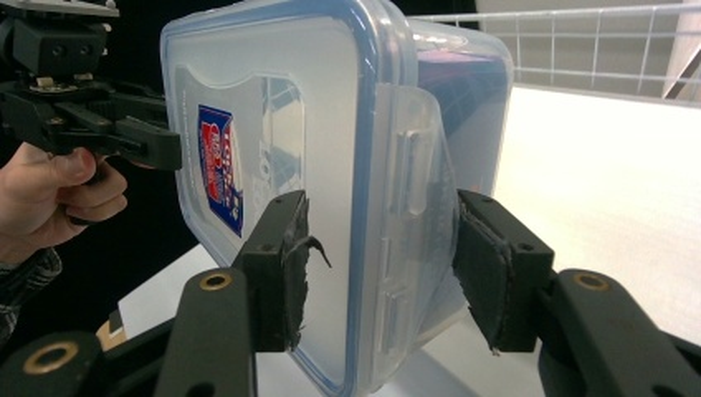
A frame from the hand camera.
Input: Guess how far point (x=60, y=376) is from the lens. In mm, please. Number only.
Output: 45
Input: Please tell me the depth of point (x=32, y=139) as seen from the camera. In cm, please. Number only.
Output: 22.3
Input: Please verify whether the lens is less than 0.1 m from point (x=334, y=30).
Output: Yes
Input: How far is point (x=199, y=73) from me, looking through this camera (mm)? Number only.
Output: 188
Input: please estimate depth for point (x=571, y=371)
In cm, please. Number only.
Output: 6.1
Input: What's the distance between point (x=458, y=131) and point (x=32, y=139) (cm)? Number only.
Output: 25.9
